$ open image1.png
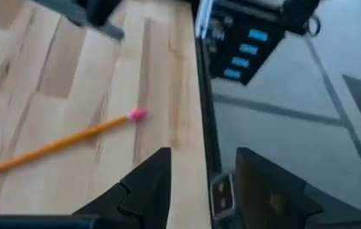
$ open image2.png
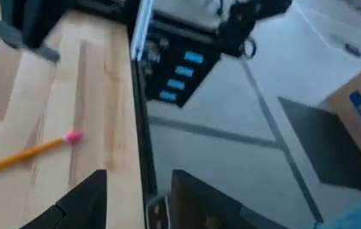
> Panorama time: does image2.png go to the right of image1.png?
yes
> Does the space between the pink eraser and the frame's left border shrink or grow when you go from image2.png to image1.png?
grow
